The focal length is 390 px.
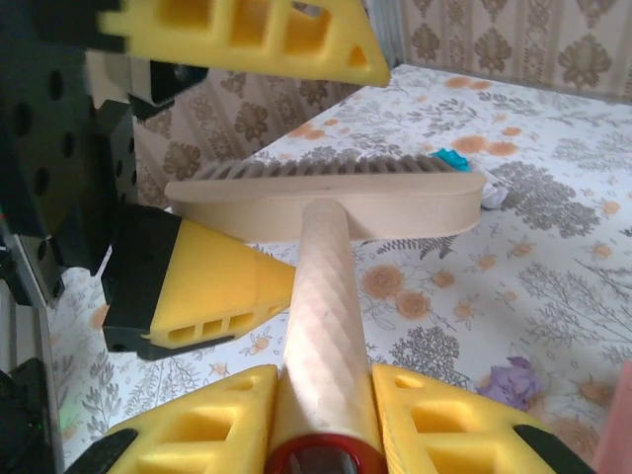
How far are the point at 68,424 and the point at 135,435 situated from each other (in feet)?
1.277

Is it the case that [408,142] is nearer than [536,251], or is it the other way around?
[536,251]

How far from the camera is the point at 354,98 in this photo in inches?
26.85

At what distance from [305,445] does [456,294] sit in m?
0.303

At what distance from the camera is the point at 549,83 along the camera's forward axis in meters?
0.568

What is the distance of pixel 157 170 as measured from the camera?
2.088 ft

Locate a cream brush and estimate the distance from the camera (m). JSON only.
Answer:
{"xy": [326, 202], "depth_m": 0.169}

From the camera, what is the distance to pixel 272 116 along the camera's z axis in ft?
2.327

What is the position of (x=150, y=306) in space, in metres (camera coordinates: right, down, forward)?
(-0.062, 0.026, 0.141)

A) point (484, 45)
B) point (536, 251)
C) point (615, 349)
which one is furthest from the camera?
point (484, 45)

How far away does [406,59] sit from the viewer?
772 millimetres

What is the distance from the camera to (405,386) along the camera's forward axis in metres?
0.082

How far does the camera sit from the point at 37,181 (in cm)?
9.3

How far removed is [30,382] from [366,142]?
499 mm

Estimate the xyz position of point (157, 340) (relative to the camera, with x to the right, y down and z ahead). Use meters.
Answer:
(-0.060, 0.039, 0.143)

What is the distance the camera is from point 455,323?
325mm

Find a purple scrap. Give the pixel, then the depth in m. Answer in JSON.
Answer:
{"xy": [513, 379], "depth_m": 0.248}

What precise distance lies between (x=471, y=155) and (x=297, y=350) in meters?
0.450

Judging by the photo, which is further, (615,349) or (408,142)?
(408,142)
